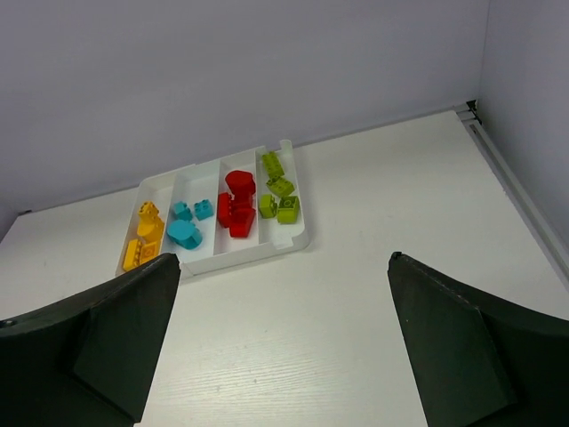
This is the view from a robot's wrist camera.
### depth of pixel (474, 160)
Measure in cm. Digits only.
59.4

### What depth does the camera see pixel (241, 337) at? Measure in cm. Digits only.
50.6

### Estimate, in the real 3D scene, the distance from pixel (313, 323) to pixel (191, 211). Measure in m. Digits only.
0.357

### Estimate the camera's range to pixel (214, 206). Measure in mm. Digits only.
706

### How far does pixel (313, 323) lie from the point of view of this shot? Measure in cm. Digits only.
48.8

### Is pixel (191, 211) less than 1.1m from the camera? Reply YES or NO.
YES

